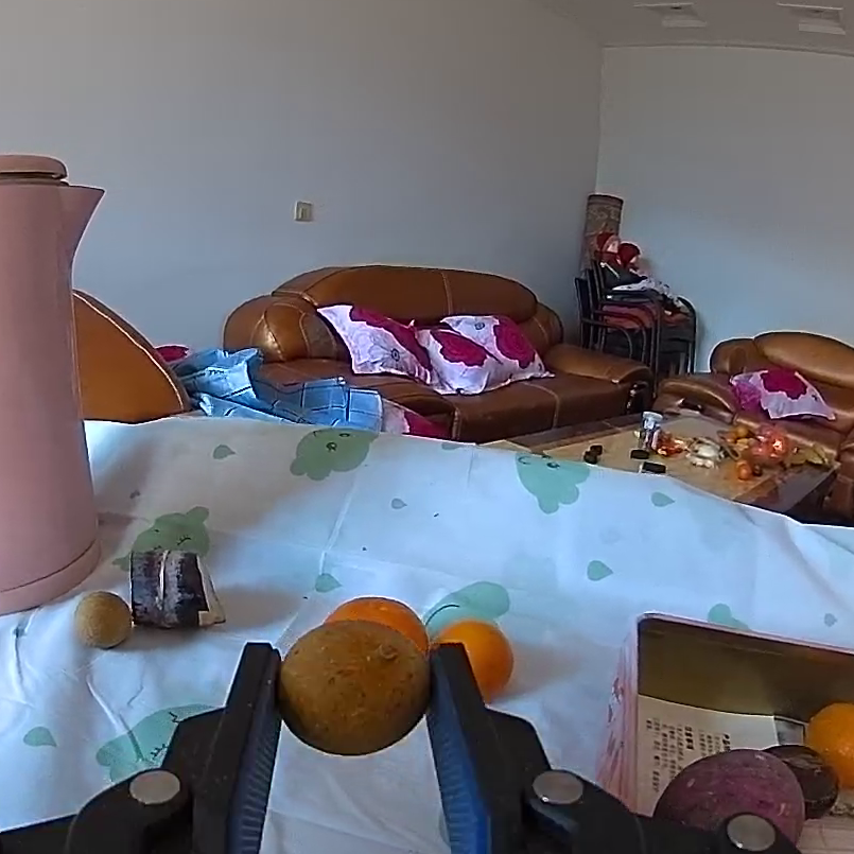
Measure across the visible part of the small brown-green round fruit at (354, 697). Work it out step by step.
True span ≈ 2.4 cm
Edges: (354, 621), (354, 754)
Span in pixels = 754 − 621 = 133 px
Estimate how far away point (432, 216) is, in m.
3.303
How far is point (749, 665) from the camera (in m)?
0.242
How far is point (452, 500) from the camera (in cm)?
37.3
